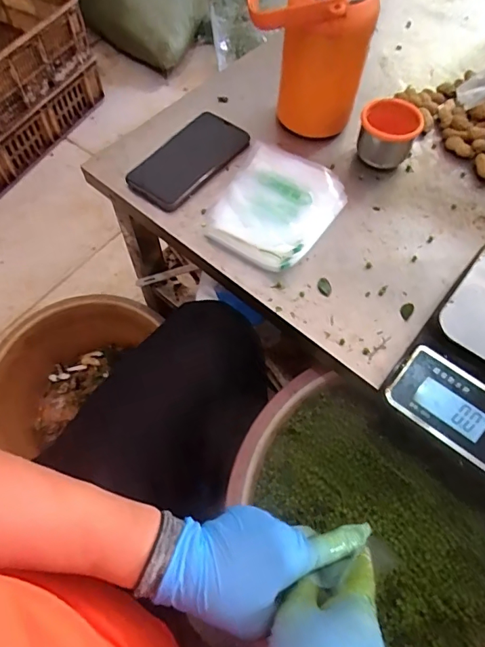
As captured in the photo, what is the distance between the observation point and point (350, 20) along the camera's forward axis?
18.33 inches

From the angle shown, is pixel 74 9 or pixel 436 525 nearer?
pixel 436 525

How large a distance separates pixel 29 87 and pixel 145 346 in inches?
38.96

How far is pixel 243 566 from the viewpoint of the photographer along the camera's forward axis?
0.34 m

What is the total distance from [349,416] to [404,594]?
0.605 feet

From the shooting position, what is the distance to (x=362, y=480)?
1.622ft

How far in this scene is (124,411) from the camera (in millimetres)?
514

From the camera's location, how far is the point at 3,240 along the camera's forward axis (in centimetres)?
113.0

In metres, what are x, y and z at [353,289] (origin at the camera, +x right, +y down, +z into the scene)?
(0.116, -0.036, 0.482)

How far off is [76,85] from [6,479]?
123.9 centimetres

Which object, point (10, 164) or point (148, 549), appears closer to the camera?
point (148, 549)

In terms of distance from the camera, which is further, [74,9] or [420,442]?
[74,9]

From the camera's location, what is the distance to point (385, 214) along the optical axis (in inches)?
21.11

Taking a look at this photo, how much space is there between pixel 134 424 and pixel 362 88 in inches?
20.53

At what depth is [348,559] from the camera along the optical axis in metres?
0.37

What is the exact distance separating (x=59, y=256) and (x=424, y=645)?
40.33 inches

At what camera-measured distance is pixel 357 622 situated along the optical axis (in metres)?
0.31

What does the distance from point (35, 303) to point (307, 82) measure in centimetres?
75.6

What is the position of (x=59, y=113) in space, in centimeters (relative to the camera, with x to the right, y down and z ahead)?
(-50.4, -57.7, 126.9)

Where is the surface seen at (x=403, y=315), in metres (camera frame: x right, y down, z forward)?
(0.164, -0.008, 0.469)

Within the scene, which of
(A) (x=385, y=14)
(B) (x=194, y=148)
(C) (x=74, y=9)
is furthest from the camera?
(C) (x=74, y=9)

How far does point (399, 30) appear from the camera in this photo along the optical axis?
723 mm

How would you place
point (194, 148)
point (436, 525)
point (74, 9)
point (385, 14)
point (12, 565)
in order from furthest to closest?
point (74, 9), point (385, 14), point (194, 148), point (436, 525), point (12, 565)
